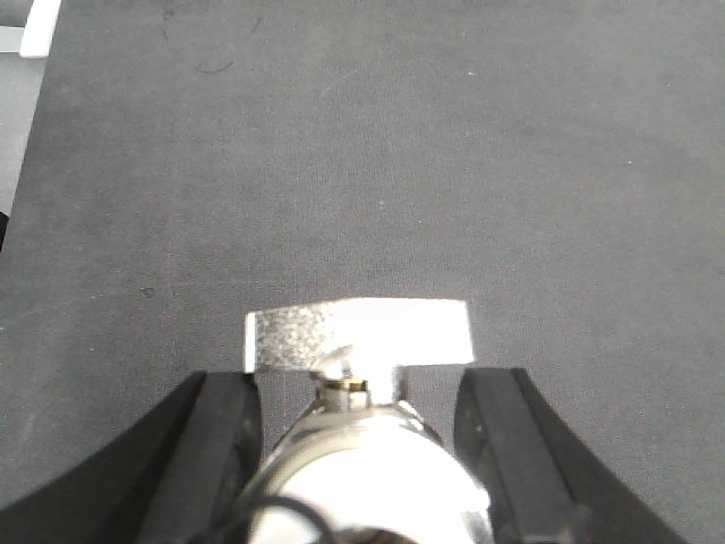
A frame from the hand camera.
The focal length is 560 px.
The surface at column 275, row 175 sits 20.4 in from the camera.
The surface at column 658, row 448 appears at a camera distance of 16.3 in.
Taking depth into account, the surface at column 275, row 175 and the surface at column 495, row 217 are 8.0 in apart.
